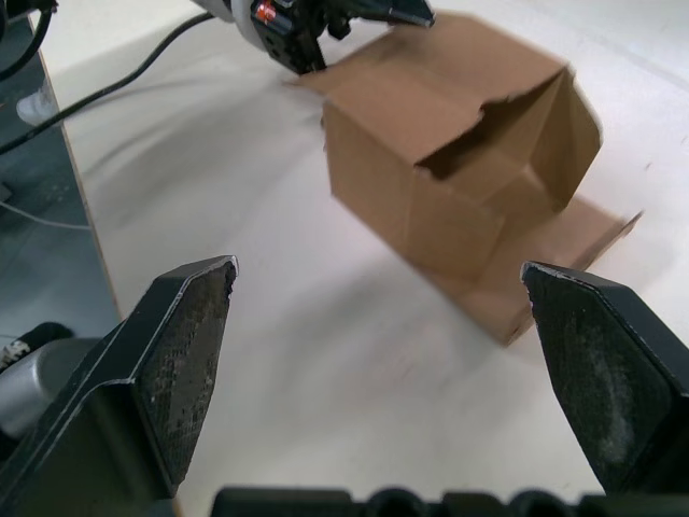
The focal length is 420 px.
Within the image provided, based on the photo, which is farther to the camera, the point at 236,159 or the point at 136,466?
the point at 236,159

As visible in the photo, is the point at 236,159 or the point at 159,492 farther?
the point at 236,159

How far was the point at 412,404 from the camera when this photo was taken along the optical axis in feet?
0.579

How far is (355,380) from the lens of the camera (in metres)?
0.184

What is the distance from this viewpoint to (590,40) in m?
0.297

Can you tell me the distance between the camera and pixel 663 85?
26.2cm

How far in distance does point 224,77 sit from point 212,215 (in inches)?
4.89

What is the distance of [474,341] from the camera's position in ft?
0.621

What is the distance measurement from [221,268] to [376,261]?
0.133 m

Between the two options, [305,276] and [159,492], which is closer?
[159,492]

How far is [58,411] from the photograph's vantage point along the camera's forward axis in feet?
0.177

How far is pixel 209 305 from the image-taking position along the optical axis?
0.279ft

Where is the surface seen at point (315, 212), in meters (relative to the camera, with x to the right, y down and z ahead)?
(-0.016, -0.024, 0.241)

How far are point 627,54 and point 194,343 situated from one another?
340 mm

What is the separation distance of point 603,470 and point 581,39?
323mm

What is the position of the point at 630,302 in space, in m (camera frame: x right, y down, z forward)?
(0.049, 0.008, 0.071)

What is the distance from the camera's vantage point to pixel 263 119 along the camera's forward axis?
0.928 ft

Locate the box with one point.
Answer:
(452, 183)
